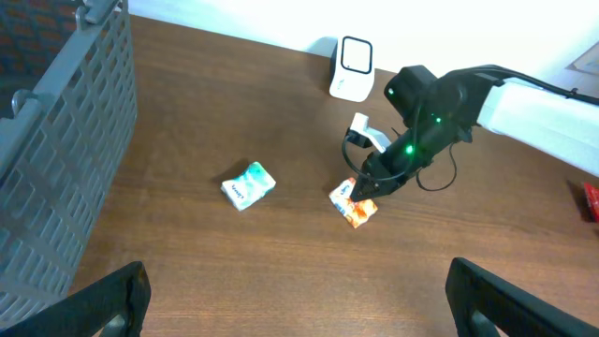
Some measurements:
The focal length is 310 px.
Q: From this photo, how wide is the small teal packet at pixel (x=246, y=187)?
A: approximately 4.7 centimeters
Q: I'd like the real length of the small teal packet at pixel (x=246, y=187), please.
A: approximately 7.3 centimeters
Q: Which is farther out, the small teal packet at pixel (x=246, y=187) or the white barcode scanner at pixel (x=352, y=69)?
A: the white barcode scanner
